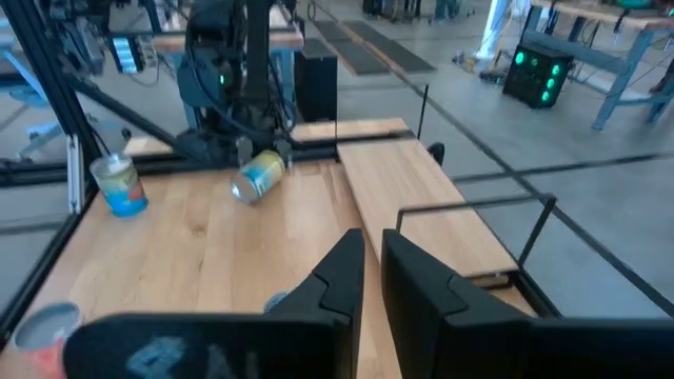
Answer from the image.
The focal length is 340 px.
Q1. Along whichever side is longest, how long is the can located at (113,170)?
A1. 4.6 inches

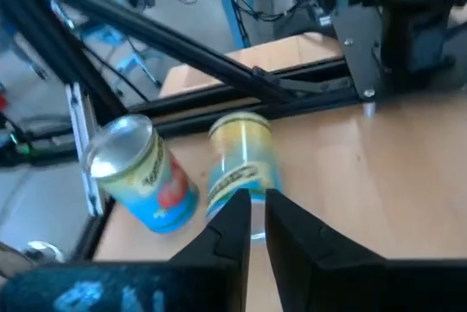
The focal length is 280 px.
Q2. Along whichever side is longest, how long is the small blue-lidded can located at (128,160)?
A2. 4.6 inches

